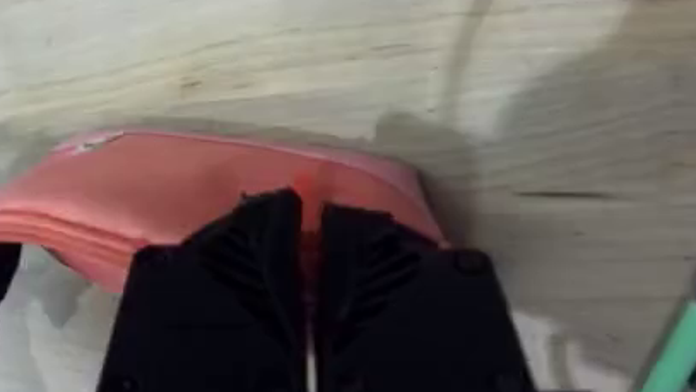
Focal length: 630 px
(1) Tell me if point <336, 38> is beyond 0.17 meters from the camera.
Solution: yes
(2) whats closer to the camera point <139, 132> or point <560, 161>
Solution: Point <560, 161>, it seems.
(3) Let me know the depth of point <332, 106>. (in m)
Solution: Somewhere near 0.266 meters.
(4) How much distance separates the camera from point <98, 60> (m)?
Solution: Maybe 0.321 meters.
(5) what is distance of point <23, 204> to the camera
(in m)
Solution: About 0.235 meters.
